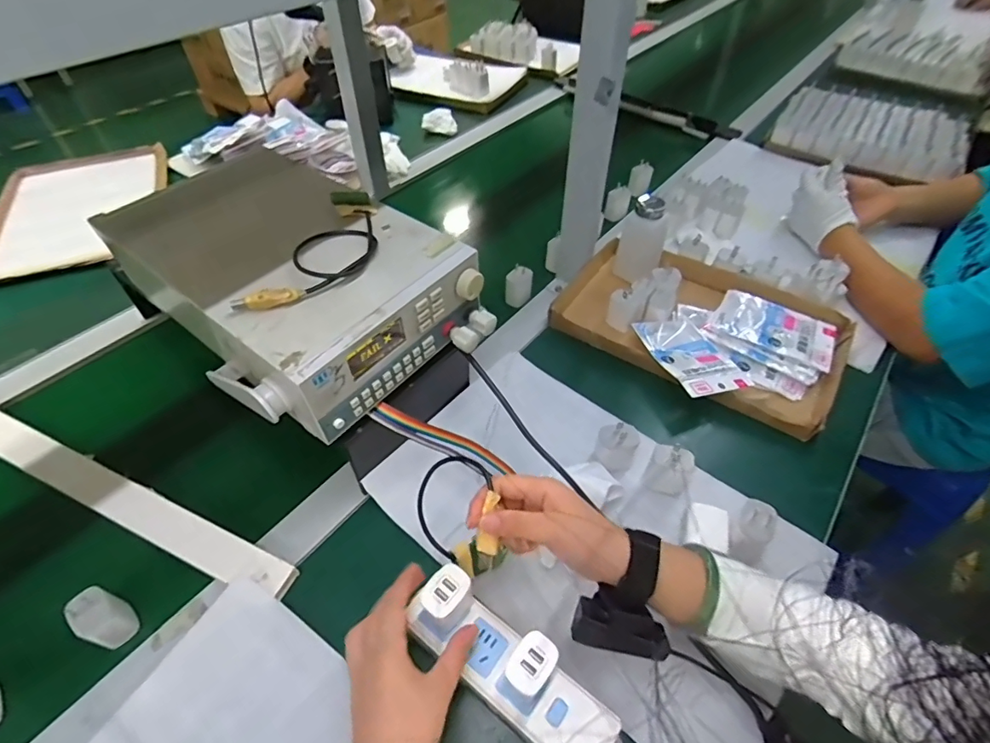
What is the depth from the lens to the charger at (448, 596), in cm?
41.5
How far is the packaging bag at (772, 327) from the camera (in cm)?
67.2
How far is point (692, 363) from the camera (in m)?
0.635
